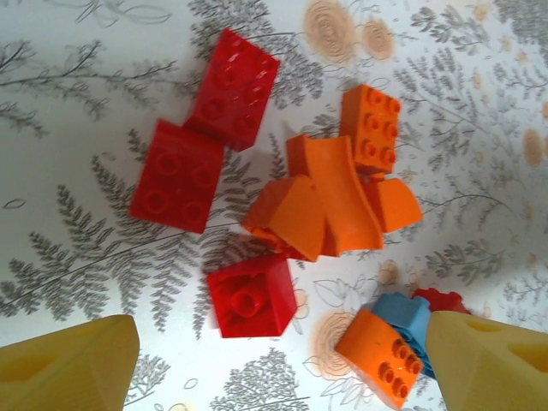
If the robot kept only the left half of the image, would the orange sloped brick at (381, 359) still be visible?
No
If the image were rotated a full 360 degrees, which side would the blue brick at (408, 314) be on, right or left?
Right
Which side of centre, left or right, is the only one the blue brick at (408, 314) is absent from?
Left
